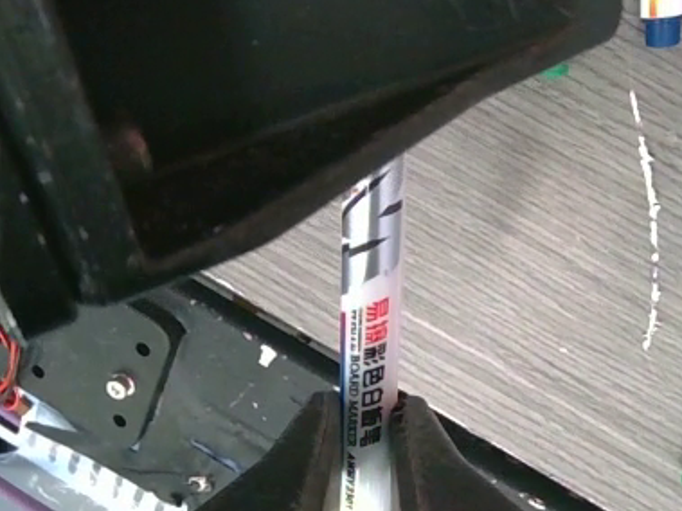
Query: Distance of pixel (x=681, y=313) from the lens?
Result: Approximately 23.2cm.
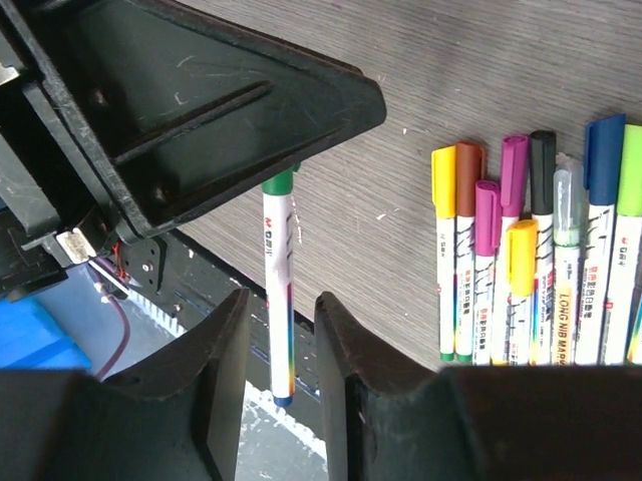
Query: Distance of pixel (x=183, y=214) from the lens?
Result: Approximately 12.1cm.
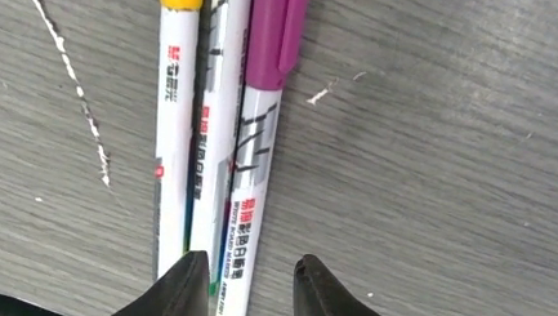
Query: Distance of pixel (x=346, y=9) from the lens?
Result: Approximately 15.0cm.
